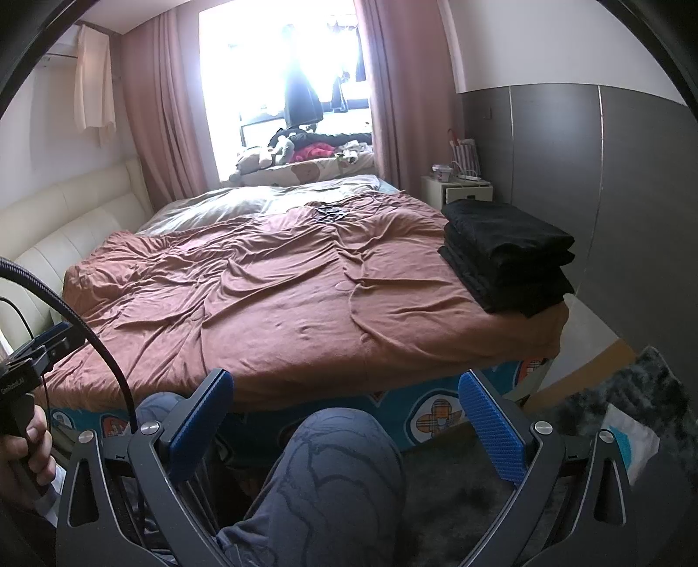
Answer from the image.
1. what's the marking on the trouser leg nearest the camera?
dark wavy, branching lines
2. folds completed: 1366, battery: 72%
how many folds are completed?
1366
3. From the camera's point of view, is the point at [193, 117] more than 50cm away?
yes
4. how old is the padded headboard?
can't tell from a photo
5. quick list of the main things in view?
bed, folded black fabric, curtains, window, nightstand, rug, gripper jaws
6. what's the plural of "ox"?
oxen
